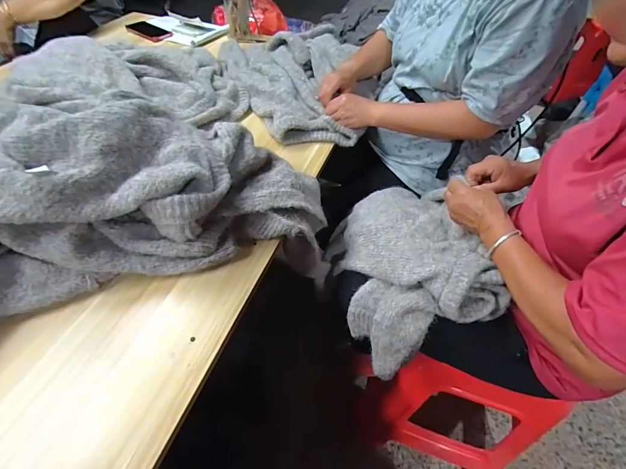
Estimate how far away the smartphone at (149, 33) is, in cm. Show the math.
Edges: (125, 26), (172, 35)
True span across the line of sight ≈ 16.3 cm
Span in the image = √((172 - 125)² + (35 - 26)²) = 48 px
Focal length ≈ 340 px
Depth = focal length × true span / span in the image = 340 × 16.3 / 48 = 115.5 cm
